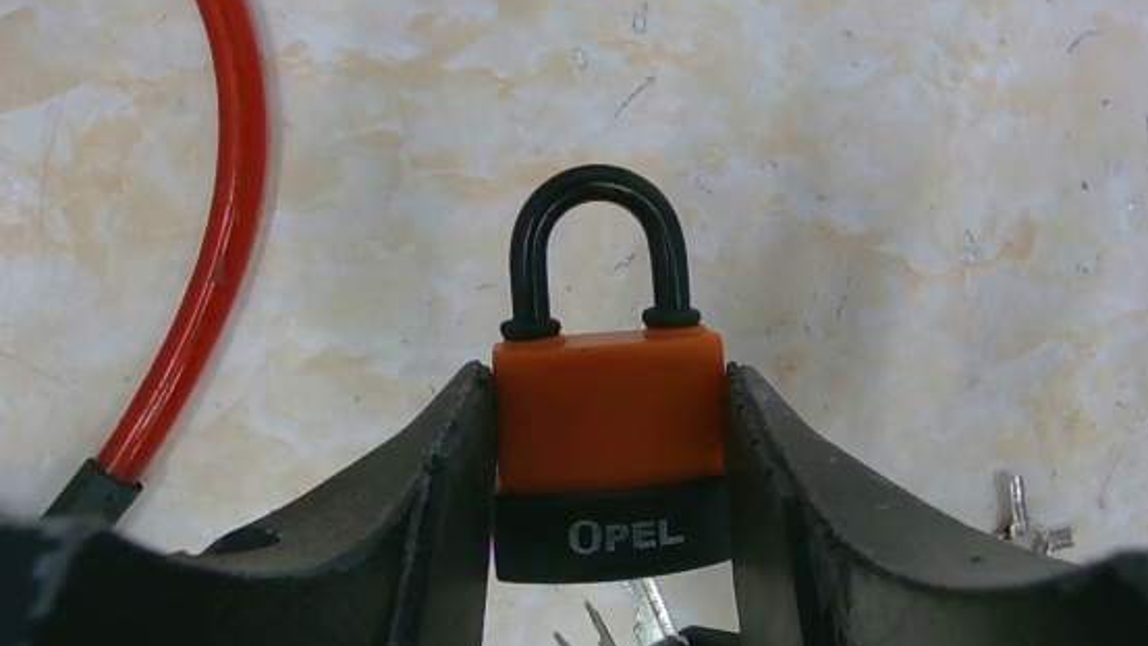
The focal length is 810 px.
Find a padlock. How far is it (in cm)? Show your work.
Pixel: (609, 416)
Endpoints: (608, 167), (612, 578)
Size in the image = sqrt((612 - 608)^2 + (578 - 167)^2) = 411 px
Actual size: about 7.2 cm
Depth = focal length * actual size / size in the image = 810 * 7.2 / 411 = 14.2 cm
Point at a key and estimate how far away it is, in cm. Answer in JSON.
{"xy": [1016, 509], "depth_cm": 32.2}
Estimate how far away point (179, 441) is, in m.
0.238
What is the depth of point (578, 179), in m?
0.148
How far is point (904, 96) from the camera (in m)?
0.301
